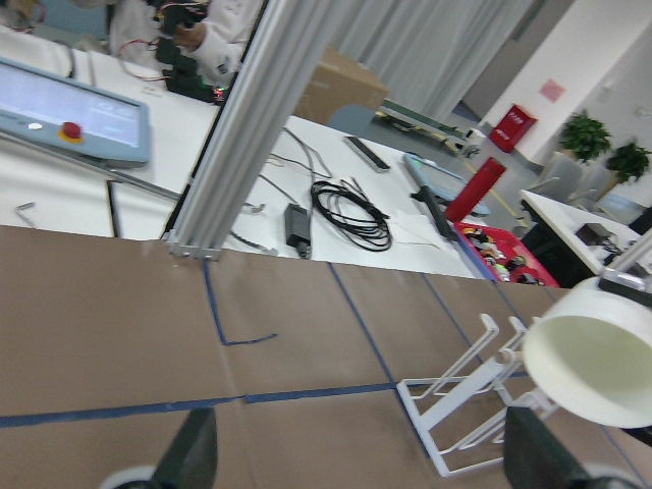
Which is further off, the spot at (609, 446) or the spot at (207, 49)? the spot at (207, 49)
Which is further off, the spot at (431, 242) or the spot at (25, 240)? the spot at (431, 242)
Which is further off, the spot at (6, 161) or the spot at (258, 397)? the spot at (6, 161)
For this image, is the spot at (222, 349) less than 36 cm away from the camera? nope
